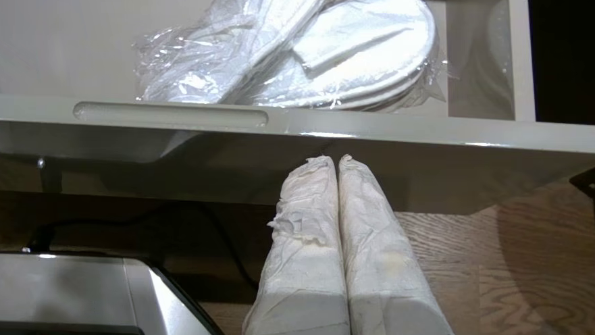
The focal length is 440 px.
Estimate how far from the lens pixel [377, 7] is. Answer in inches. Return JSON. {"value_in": 18.8}
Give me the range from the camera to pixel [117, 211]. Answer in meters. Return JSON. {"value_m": 0.856}
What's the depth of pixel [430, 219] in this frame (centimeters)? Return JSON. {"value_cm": 85.1}
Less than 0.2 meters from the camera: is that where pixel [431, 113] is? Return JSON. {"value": false}
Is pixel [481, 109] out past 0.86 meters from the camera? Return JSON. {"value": false}
